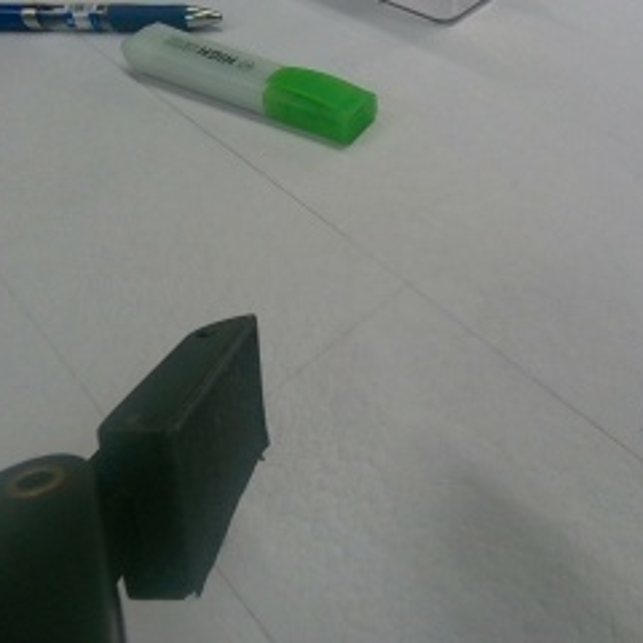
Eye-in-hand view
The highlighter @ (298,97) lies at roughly 22.5 cm from the camera.
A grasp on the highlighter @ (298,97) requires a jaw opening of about 2.1 cm.
